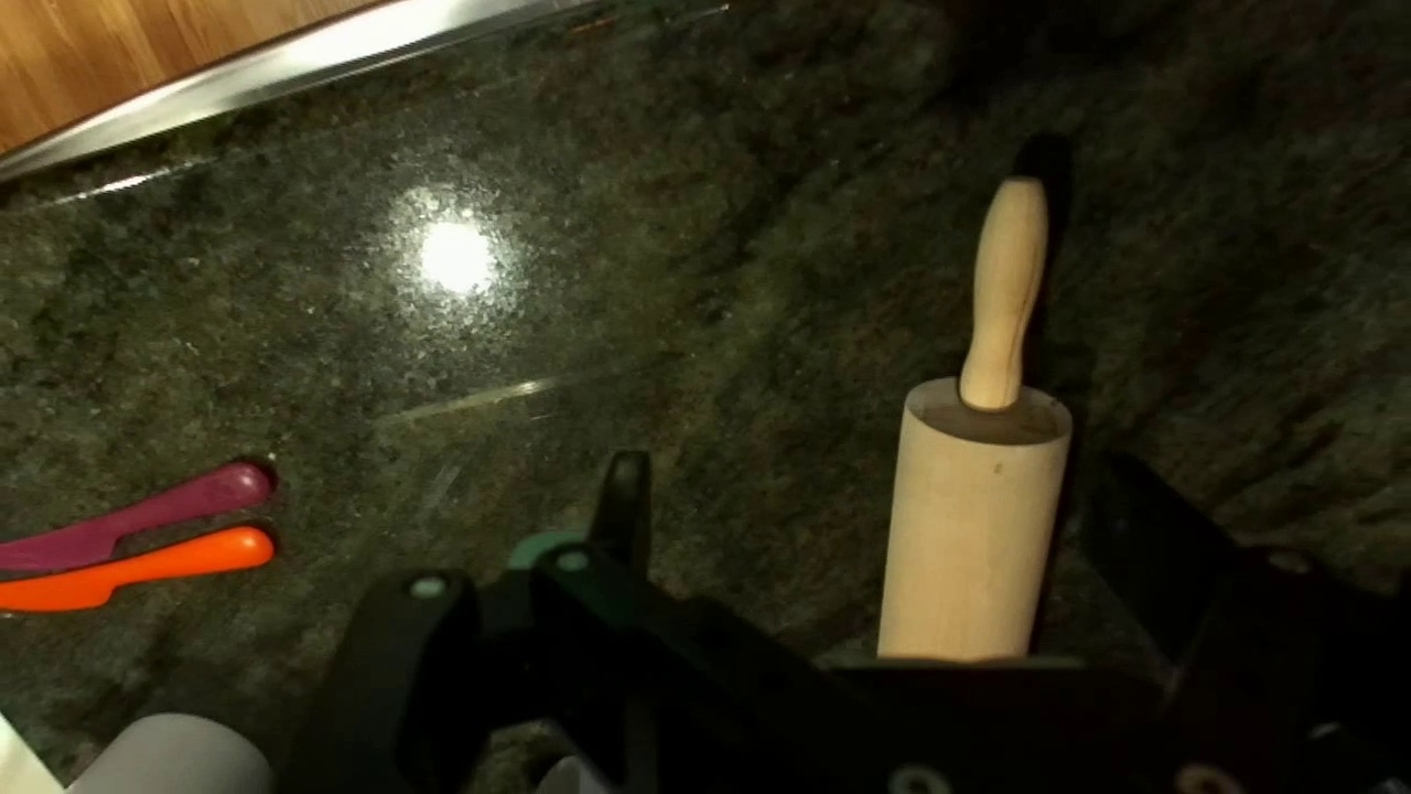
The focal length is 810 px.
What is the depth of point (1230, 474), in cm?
36.1
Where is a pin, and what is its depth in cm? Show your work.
Pixel: (976, 529)
Edges: (904, 411), (1073, 431)
Size in the image = √((1073 − 904)² + (431 − 411)²) = 170 px
Actual size ≈ 6.2 cm
Distance = focal length × actual size / size in the image = 810 × 6.2 / 170 = 29.5 cm
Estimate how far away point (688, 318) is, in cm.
34.0
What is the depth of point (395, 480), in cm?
38.1
